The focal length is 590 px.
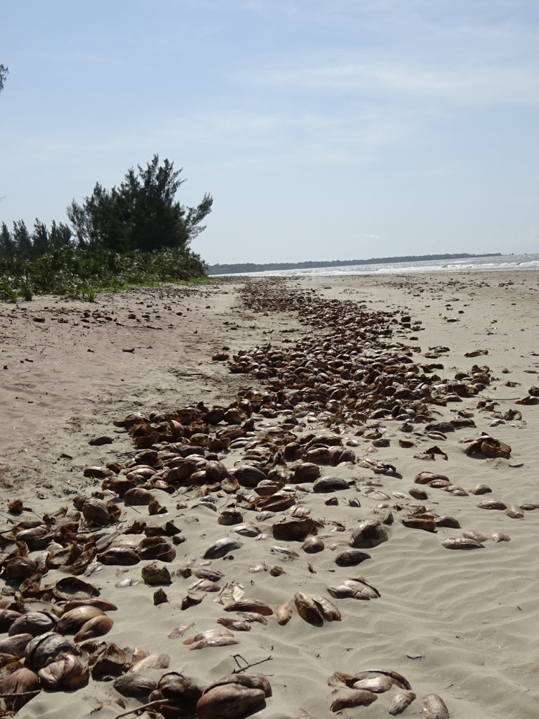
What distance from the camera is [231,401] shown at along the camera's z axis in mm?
6238

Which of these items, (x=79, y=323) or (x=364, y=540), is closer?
(x=364, y=540)

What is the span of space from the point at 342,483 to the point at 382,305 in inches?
538

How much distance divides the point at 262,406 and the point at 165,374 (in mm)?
1874

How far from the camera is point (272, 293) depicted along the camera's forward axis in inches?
955

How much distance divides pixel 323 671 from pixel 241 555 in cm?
91

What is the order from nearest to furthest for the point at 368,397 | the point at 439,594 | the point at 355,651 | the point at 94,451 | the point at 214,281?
the point at 355,651
the point at 439,594
the point at 94,451
the point at 368,397
the point at 214,281

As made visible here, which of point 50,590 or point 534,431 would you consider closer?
point 50,590

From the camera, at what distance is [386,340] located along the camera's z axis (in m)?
10.3

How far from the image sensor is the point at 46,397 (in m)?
5.71

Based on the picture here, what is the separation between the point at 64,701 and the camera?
1815 millimetres

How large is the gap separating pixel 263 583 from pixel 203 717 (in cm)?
85

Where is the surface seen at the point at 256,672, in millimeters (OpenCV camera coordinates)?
(-42, 1005, 1891)

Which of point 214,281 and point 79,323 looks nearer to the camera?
point 79,323

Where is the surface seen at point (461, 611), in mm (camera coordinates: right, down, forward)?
(759, 995, 2326)

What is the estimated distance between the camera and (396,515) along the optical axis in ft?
10.5

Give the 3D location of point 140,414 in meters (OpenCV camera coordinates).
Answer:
(-1.15, 0.49, 5.24)

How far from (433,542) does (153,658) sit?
1.53 meters

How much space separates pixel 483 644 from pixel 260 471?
6.38ft

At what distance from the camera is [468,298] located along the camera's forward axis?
57.3ft

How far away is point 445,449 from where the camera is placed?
4.45 metres

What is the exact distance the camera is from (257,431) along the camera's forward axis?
5094mm

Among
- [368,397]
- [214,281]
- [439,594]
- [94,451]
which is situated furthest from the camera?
[214,281]
